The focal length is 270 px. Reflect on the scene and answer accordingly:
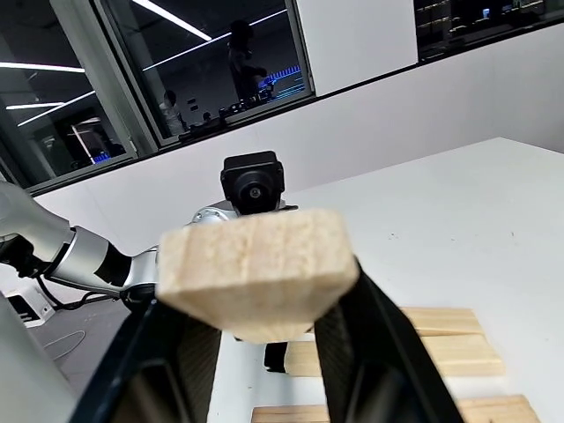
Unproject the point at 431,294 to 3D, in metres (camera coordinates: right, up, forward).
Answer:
(0.208, -0.089, 0.354)

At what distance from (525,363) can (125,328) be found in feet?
1.138

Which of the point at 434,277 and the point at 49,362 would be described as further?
the point at 434,277

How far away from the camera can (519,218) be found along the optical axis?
42.9 cm

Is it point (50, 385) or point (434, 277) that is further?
point (434, 277)

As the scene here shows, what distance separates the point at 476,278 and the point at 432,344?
137 millimetres

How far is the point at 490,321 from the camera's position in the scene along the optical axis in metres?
0.298

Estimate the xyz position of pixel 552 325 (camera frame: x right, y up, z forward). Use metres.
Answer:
(0.287, -0.101, 0.270)

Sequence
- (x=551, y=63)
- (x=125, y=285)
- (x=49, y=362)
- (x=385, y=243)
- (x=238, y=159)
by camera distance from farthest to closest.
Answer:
(x=551, y=63), (x=385, y=243), (x=125, y=285), (x=49, y=362), (x=238, y=159)

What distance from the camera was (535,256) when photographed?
355 mm

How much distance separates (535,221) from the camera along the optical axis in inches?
16.13

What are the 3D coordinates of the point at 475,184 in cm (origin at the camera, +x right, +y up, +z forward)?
(42.1, 9.0, 55.9)

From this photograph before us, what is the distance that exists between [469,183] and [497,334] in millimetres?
397

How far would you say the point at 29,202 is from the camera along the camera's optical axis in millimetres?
262

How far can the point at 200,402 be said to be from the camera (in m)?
0.075

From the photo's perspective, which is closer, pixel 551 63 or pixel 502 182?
pixel 502 182

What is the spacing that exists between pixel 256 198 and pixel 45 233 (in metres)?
0.231

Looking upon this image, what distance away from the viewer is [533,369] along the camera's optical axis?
0.796ft

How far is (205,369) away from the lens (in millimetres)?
78

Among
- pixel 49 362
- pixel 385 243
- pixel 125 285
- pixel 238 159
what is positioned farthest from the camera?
pixel 385 243

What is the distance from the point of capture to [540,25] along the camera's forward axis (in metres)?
1.082

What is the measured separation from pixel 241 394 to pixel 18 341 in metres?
0.223

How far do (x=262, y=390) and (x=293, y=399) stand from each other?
40mm
